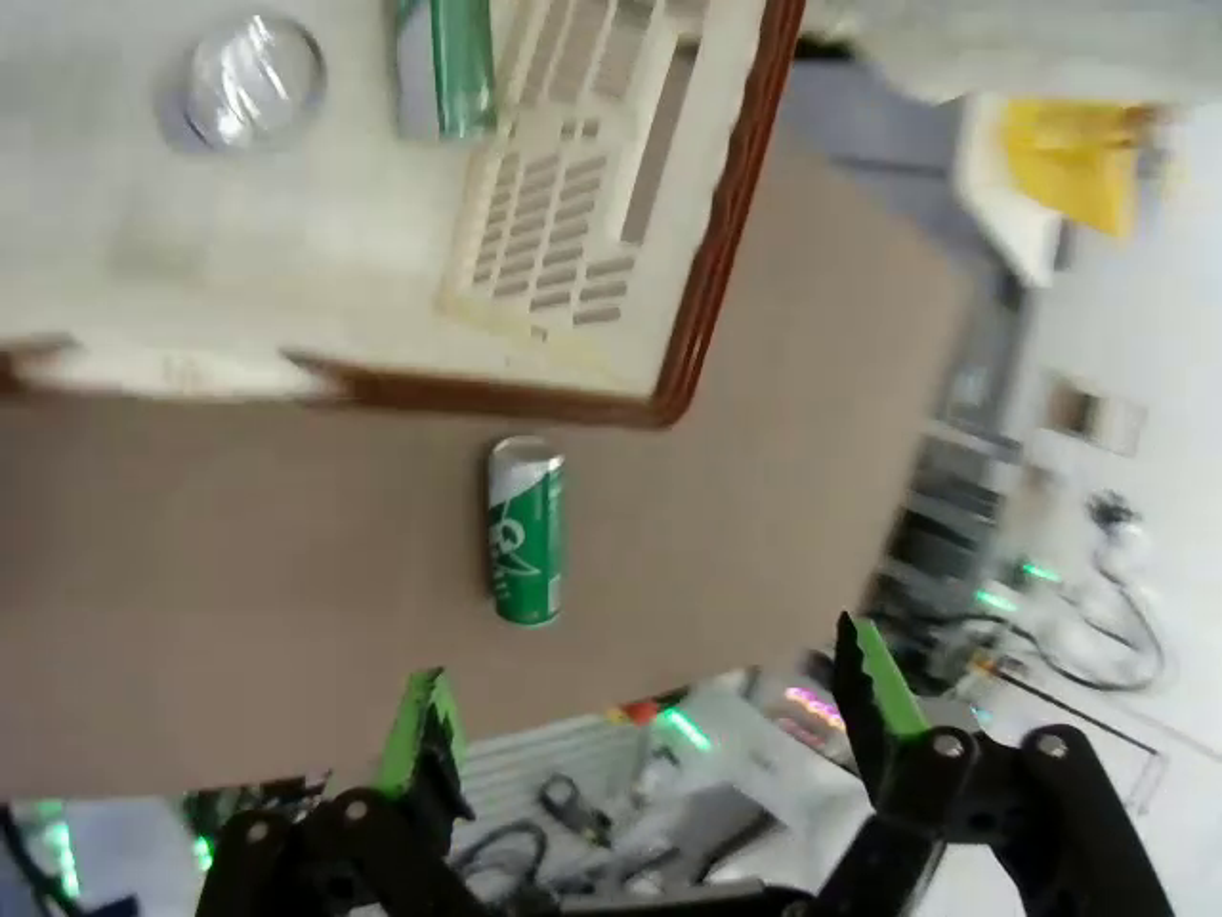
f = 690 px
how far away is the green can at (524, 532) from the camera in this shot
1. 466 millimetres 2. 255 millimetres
1.
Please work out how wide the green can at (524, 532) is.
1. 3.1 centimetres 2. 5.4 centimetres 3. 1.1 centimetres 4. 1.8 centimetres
2.
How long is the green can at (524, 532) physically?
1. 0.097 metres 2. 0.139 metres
2.
